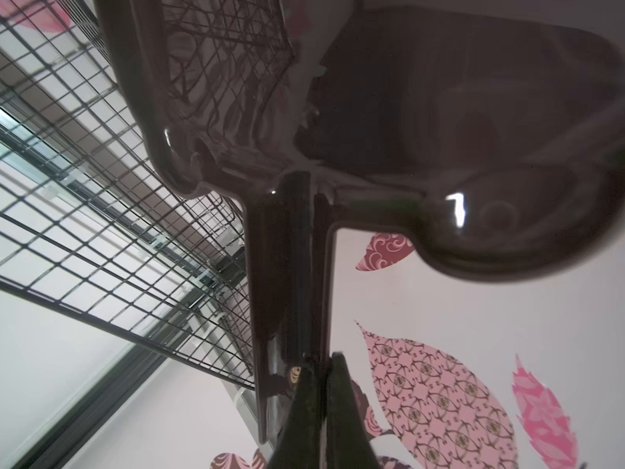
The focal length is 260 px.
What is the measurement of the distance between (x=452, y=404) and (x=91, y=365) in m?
0.400

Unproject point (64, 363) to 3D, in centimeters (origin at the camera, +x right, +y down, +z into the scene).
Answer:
(-27.5, 13.4, 30.2)

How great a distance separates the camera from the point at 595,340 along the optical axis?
23.2 cm

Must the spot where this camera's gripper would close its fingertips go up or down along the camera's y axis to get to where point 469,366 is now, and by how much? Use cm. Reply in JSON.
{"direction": "down", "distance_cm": 7.1}

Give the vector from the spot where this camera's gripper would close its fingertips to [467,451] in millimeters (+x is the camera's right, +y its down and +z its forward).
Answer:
(129, 123, 126)

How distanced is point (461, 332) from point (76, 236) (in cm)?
37.1

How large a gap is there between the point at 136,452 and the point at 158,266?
193 millimetres

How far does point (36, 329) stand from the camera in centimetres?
27.1

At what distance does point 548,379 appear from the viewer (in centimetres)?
23.0

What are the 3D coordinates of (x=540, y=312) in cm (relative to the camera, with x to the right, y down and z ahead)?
(22.7, 7.2, 25.6)

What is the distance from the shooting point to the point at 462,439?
227mm

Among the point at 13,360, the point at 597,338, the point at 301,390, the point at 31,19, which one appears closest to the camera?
the point at 301,390

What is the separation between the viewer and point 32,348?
0.906ft

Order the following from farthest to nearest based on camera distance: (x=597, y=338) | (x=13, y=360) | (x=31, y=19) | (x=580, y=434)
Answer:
1. (x=13, y=360)
2. (x=597, y=338)
3. (x=580, y=434)
4. (x=31, y=19)

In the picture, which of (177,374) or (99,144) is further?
(177,374)

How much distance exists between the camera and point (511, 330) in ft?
0.841

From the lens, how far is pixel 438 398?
0.246m

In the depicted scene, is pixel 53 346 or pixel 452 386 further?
pixel 53 346

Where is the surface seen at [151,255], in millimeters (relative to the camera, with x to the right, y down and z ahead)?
(-181, 21, 300)

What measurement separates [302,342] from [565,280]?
0.313 m

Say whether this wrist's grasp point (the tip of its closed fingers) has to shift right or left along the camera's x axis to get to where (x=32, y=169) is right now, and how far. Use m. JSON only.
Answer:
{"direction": "left", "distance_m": 0.215}

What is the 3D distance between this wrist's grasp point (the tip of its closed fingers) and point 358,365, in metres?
0.208

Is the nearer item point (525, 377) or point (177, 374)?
point (525, 377)

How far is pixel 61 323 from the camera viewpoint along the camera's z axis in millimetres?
283

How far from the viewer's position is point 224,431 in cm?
28.9

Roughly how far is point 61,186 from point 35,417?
0.883ft

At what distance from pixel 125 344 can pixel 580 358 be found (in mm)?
487
